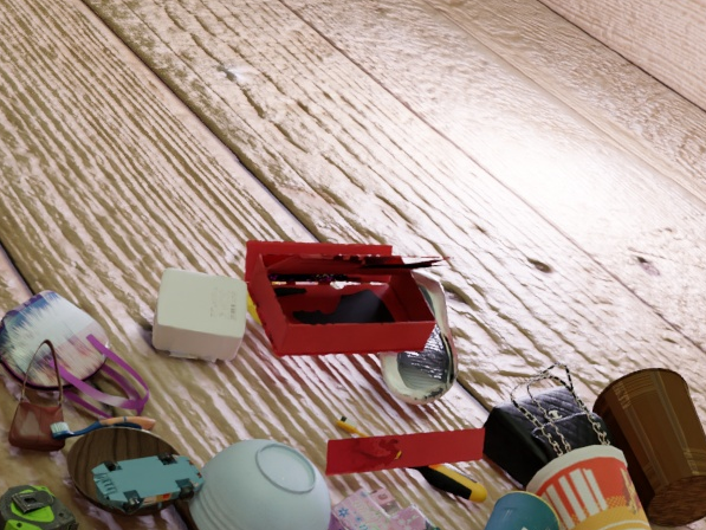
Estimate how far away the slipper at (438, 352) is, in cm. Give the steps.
Edges: (441, 282), (394, 397)
Actual size across the line of sight: about 16.4 cm
Size in pixels = sqrt((441 - 394)^2 + (397 - 282)^2) = 124 px
Focal length: about 1090 px
Distance = focal length * actual size / size in pixels = 1090 * 16.4 / 124 = 144.2 cm
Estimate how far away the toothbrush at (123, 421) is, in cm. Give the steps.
Edges: (50, 431), (154, 422)
Actual size across the line of sight: about 10.8 cm
Size in pixels = sqrt((154 - 50)^2 + (431 - 422)^2) = 104 px
Distance = focal length * actual size / size in pixels = 1090 * 10.8 / 104 = 113.2 cm
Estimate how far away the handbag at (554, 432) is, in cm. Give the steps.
Edges: (489, 460), (582, 401)
Actual size across the line of sight: about 13.6 cm
Size in pixels = sqrt((582 - 489)^2 + (460 - 401)^2) = 110 px
Distance = focal length * actual size / size in pixels = 1090 * 13.6 / 110 = 134.8 cm
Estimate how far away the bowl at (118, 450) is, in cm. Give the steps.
Edges: (78, 494), (164, 439)
Actual size across the line of sight: about 10.2 cm
Size in pixels = sqrt((164 - 78)^2 + (494 - 439)^2) = 102 px
Distance = focal length * actual size / size in pixels = 1090 * 10.2 / 102 = 109.0 cm
